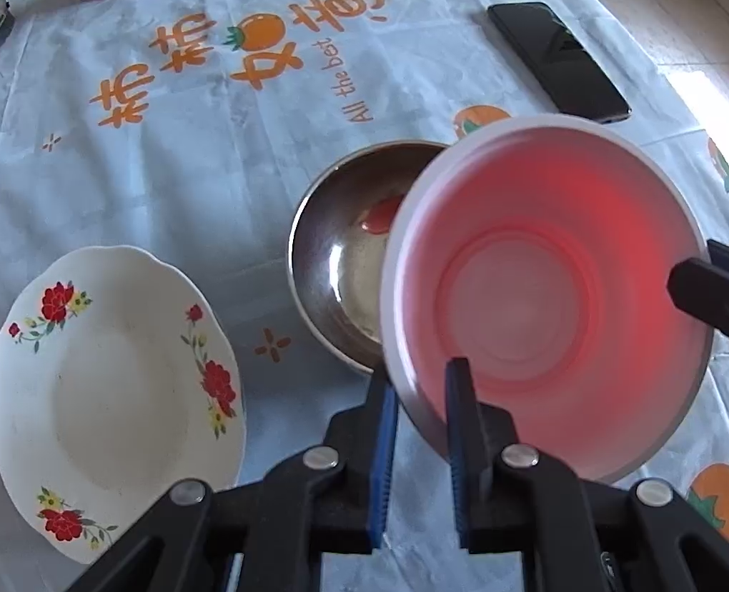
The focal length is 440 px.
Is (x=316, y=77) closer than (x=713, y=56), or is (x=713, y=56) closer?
(x=316, y=77)

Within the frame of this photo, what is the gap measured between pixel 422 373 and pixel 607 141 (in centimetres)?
9.5

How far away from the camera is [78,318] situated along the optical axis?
0.23 meters

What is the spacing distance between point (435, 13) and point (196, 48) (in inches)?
8.81

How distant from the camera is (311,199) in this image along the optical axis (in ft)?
0.70

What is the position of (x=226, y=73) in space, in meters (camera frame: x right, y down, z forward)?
(-0.118, -0.179, 0.313)

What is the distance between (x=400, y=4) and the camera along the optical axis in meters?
0.34

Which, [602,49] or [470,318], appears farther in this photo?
[602,49]

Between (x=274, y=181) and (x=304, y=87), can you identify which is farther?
(x=304, y=87)

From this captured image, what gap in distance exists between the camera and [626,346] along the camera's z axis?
14.4cm

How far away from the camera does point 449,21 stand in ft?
1.11

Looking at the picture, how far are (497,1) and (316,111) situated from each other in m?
0.24

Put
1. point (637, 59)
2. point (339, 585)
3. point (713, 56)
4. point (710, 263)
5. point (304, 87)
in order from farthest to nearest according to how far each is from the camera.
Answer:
point (713, 56) > point (637, 59) > point (304, 87) > point (339, 585) > point (710, 263)

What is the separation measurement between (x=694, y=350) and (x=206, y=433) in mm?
217

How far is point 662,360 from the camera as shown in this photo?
0.423ft

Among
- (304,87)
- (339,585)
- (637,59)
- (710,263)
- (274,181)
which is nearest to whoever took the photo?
(710,263)

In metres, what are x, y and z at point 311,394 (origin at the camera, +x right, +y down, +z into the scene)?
(-0.031, 0.055, 0.240)

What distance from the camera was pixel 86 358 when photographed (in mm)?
225

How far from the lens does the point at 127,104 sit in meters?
0.30

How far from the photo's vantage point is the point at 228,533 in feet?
0.23

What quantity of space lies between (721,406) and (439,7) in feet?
1.41

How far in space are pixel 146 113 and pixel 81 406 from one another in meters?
0.23

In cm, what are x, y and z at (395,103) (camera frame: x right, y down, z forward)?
(2.1, -14.4, 30.4)
